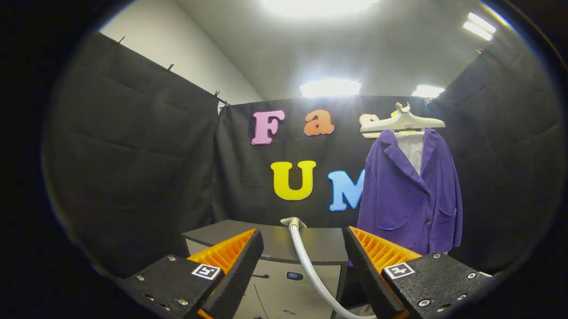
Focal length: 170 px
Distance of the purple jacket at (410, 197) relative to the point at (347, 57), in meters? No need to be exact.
approximately 2.48m
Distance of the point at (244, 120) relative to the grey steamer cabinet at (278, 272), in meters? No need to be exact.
approximately 1.29m
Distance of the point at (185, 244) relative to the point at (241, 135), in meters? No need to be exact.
approximately 1.04m
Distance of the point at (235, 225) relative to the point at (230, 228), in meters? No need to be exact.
approximately 0.04m
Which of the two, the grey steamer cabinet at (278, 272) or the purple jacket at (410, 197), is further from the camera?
the purple jacket
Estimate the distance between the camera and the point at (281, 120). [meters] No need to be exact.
approximately 1.37m
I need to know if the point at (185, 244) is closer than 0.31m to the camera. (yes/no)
no
